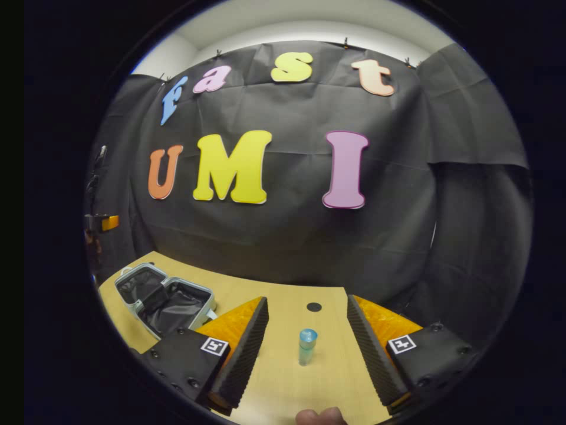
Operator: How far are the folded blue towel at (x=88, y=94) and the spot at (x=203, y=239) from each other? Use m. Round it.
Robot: not found
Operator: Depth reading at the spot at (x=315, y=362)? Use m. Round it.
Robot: 0.34 m
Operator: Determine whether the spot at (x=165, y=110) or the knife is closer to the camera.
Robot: can't see any knife
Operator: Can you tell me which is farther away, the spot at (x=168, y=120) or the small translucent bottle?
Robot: the spot at (x=168, y=120)
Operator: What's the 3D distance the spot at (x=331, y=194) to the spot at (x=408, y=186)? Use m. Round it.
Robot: 0.34 m
